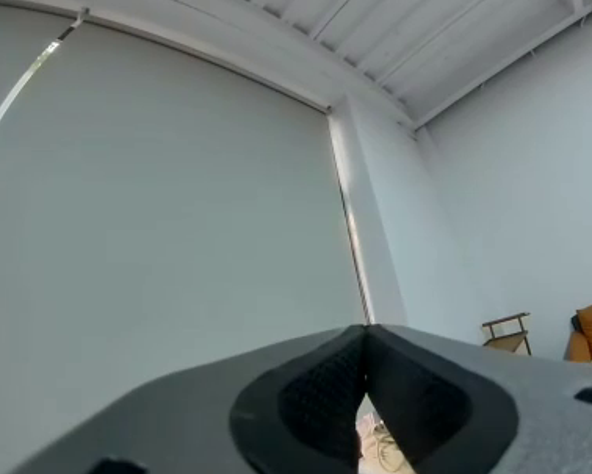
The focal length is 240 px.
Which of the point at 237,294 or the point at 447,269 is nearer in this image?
the point at 237,294

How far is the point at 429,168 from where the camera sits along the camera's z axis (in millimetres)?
1951

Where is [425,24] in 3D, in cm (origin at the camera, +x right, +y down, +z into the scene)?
(89.1, -164.5, 117.9)

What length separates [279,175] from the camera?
122.1 centimetres

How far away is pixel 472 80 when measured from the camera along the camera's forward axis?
1.43 metres

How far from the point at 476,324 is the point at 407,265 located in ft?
2.98

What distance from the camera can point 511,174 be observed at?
129.8 cm

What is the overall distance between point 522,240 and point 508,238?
0.11 metres

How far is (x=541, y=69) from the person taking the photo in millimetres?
968

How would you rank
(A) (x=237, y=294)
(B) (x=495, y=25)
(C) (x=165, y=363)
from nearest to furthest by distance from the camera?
(C) (x=165, y=363) < (A) (x=237, y=294) < (B) (x=495, y=25)

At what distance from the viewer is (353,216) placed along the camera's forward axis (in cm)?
137.8

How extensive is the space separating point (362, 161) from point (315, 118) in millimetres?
546

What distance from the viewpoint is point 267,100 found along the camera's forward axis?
1.37 meters

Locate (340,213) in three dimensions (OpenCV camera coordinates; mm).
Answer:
(261, -139, 1376)

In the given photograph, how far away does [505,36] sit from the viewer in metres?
1.07

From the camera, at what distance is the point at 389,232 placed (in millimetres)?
1197

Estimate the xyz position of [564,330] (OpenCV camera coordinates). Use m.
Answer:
(1.759, 0.749, 0.912)

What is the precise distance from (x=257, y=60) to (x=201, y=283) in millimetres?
1372

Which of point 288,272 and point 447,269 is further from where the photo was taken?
point 447,269

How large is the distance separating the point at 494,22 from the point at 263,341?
274.0cm

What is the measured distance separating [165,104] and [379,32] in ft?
5.14

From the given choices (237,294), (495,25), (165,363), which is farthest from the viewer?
(495,25)

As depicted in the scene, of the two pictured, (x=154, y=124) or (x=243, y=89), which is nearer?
(x=154, y=124)
